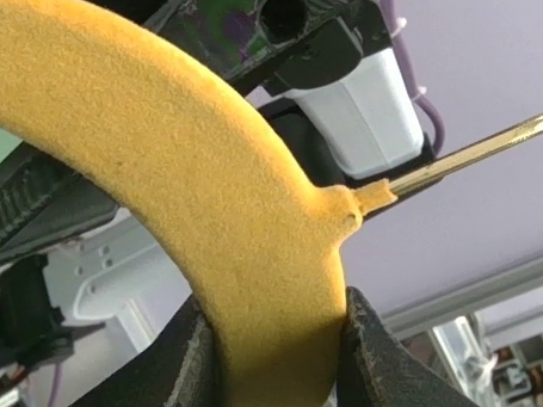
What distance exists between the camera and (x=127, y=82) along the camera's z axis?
0.350 ft

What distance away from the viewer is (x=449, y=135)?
86.8 cm

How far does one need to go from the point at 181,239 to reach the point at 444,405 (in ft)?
0.152

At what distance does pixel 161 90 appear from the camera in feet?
0.355

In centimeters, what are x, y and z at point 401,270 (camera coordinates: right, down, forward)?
(15.5, 8.0, 92.6)

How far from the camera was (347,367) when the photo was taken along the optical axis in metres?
0.116

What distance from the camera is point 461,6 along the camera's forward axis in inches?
32.56

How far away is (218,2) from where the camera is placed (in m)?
0.130

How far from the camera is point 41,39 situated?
0.332 ft

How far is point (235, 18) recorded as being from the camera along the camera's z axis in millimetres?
131

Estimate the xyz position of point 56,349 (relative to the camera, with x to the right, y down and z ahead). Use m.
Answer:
(-0.179, 0.121, 0.647)

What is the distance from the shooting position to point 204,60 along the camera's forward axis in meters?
0.133

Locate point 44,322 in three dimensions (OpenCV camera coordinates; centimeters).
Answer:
(-18.3, 9.6, 63.0)
